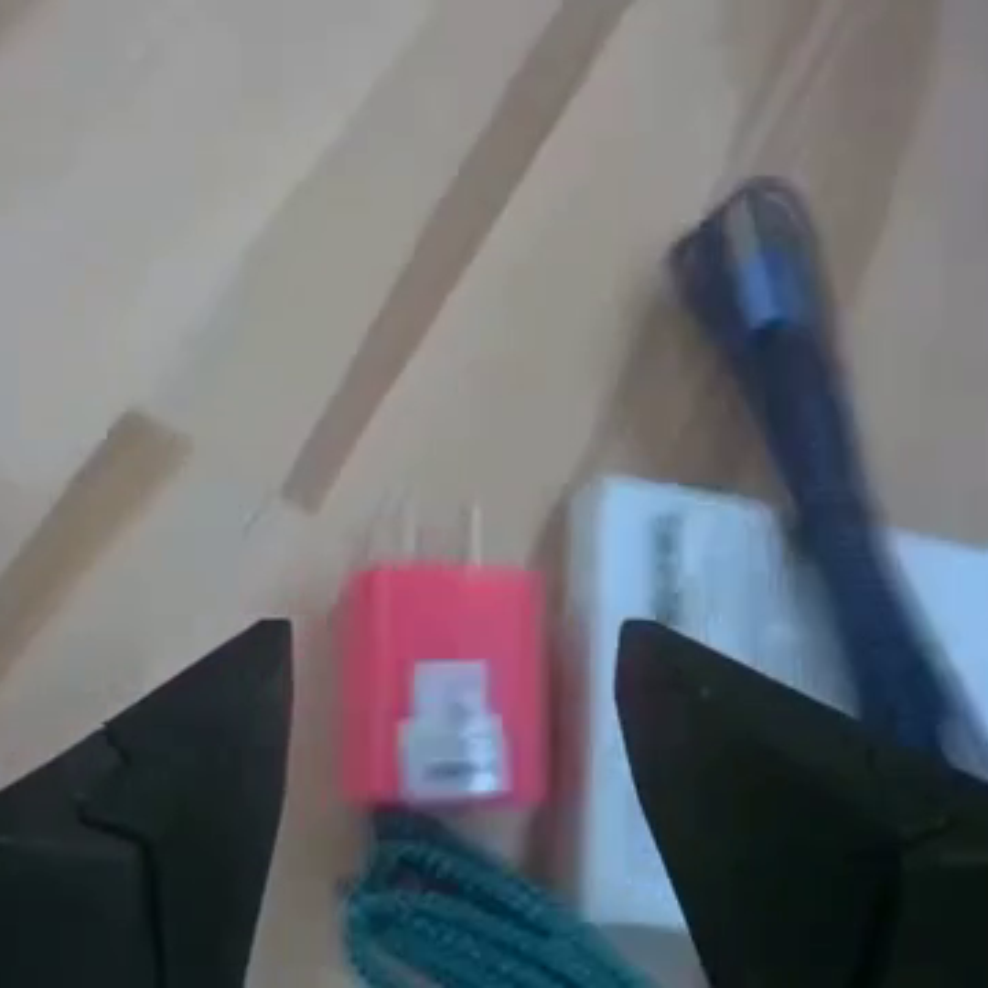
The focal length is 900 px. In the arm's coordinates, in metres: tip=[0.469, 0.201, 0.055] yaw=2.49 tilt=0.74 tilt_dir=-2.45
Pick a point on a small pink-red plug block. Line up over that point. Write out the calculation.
Small pink-red plug block: at (437, 681)
Where the gripper would land: (392, 693)
Offset right in the image ≈ 0.007 m
Offset up in the image ≈ 0.002 m
Image right, in the arm's axes = (cos(yaw), sin(yaw)) = (cos(2.49), sin(2.49)) = (-0.795, 0.606)
Image up, in the arm's axes = (-sin(yaw), cos(yaw)) = (-0.606, -0.795)
Move = offset right × image right + offset up × image up = 0.007 × (-0.795, 0.606) + 0.002 × (-0.606, -0.795) = (-0.007, 0.003) m
Target = tip + move = (0.469, 0.201) + (-0.007, 0.003) = (0.462, 0.204) m
Distance to move = √((-0.007)² + 0.003²) = 0.008 m
Lined up before the move (within 0.02 m)? 0.008 < 0.02, so yes
